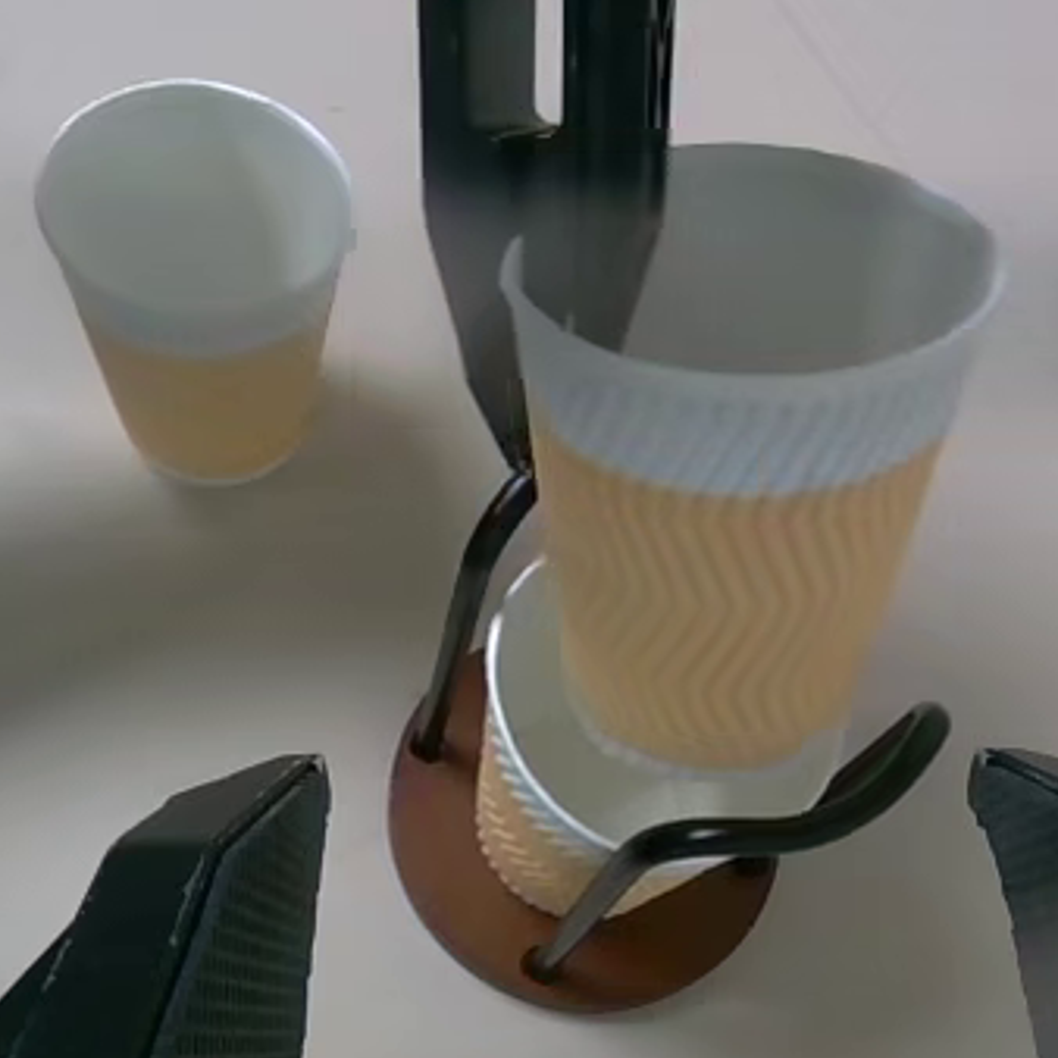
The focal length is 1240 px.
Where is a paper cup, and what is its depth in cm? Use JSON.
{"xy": [734, 467], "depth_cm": 16.6}
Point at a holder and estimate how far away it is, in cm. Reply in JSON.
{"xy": [442, 874], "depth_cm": 31.6}
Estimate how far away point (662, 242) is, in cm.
19.0
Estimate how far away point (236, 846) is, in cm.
7.8
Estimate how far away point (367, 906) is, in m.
0.31
